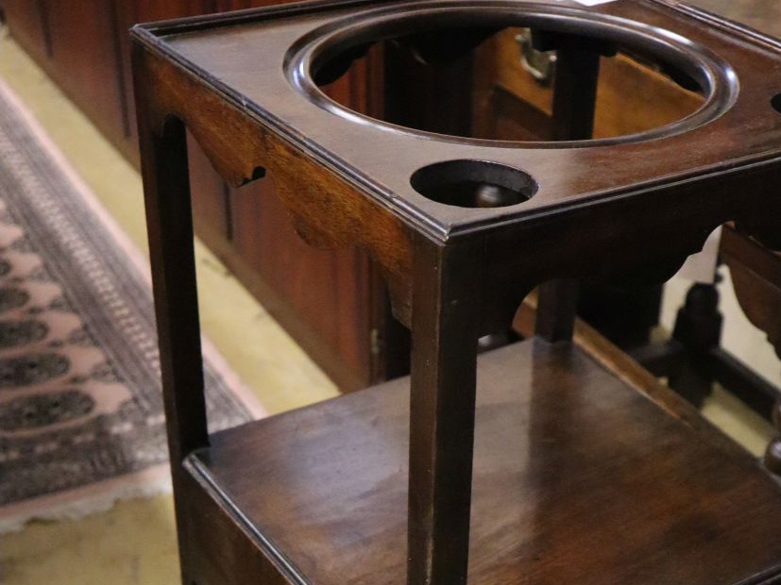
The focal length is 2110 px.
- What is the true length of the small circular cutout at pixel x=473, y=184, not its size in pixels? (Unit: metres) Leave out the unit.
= 0.07
